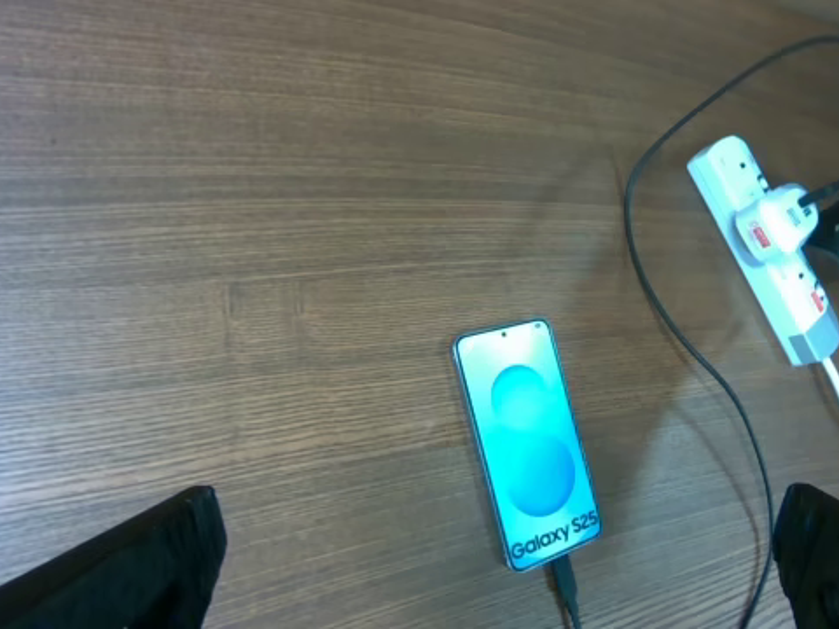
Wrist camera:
Q: Which direction, left or right, is a sideways-moving arm going if it passes over the phone before the white adapter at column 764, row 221?
A: right
Q: Is a leftward move in the image the correct choice for getting from the phone to the white adapter?
A: no
Q: Scanning this photo from bottom to top, which of the phone or the white adapter do you reach last?
A: the white adapter
Q: Using top-left origin pixel coordinates, which of the phone or the white adapter has the minimum vertical coordinate?
A: the white adapter
